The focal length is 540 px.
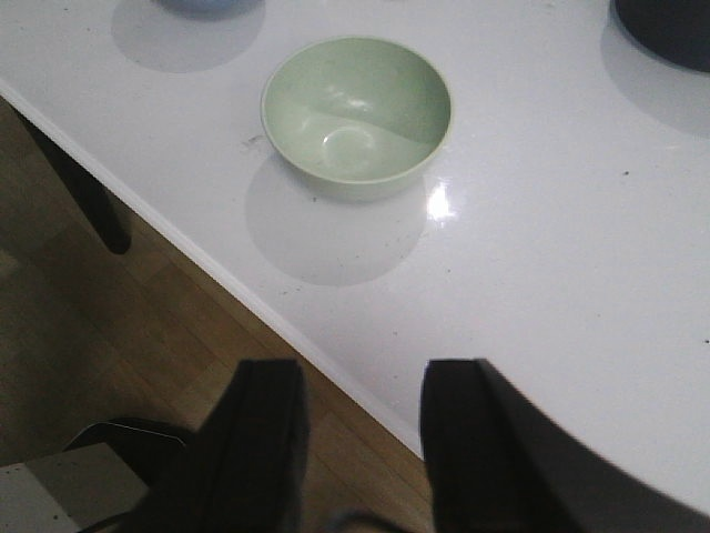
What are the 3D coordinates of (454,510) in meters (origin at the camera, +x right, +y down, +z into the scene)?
(0.015, 0.037, 0.079)

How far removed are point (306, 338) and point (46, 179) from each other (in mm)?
1192

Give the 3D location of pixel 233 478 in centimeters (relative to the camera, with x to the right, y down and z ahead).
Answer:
(-1.7, 3.2, 7.8)

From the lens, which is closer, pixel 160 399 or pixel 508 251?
pixel 508 251

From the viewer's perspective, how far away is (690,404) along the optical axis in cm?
34.8

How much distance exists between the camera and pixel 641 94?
467mm

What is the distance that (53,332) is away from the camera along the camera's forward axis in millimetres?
1136

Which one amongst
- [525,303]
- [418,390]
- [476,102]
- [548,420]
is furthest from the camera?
[476,102]

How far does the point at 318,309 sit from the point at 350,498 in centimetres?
76.7

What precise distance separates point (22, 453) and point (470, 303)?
1.010 m

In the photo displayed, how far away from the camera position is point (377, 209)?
409 millimetres

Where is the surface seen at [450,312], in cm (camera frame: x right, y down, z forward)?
(6.8, 4.0, 37.3)

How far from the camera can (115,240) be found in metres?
1.165

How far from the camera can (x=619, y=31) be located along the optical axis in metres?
0.503

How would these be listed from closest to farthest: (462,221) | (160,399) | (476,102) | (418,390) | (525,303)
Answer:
(418,390) → (525,303) → (462,221) → (476,102) → (160,399)

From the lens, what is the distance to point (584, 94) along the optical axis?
0.467m

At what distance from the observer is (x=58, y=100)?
452 mm

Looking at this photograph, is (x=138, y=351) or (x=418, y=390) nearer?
(x=418, y=390)

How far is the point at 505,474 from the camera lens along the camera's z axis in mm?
79

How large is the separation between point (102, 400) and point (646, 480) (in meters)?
1.010

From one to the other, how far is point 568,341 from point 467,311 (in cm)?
6.8

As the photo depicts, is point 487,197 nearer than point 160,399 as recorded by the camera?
Yes

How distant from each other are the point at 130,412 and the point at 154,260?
328 millimetres
